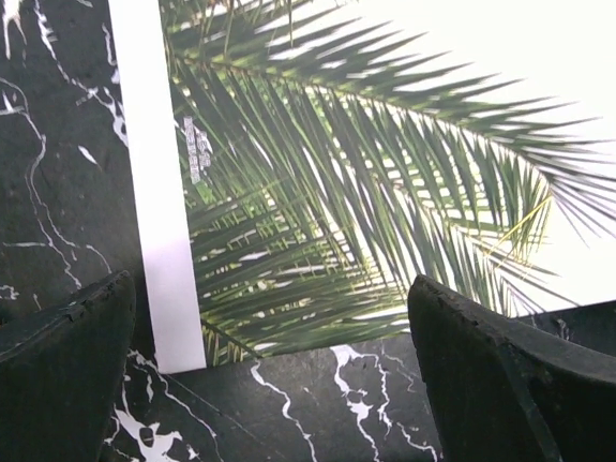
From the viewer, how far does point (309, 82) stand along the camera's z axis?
190 mm

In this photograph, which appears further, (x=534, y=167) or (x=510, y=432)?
(x=534, y=167)

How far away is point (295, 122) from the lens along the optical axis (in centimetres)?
19.1

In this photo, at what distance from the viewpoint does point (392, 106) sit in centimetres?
18.9

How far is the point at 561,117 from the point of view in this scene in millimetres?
198

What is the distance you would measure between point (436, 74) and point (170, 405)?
0.613 feet

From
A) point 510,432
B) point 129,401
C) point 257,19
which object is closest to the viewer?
point 510,432

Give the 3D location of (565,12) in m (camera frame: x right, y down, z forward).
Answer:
(0.106, -0.090, 0.197)

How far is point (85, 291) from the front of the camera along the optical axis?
0.120m

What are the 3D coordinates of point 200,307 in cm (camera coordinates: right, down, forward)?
(-4.6, 3.3, 19.7)

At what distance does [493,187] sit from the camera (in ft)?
0.638

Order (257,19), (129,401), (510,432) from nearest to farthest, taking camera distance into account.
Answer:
(510,432) → (257,19) → (129,401)

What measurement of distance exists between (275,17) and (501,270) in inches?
5.50

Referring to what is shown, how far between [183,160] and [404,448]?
0.571ft

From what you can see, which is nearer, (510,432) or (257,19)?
(510,432)

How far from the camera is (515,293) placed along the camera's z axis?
0.199 m

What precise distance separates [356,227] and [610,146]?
113 mm

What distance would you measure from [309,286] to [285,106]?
0.247ft

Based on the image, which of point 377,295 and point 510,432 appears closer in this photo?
point 510,432

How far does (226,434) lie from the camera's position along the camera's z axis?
0.217 meters

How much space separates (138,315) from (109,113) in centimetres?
9.4

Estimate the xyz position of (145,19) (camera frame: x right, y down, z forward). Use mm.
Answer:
(-68, -88, 187)

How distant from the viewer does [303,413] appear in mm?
223
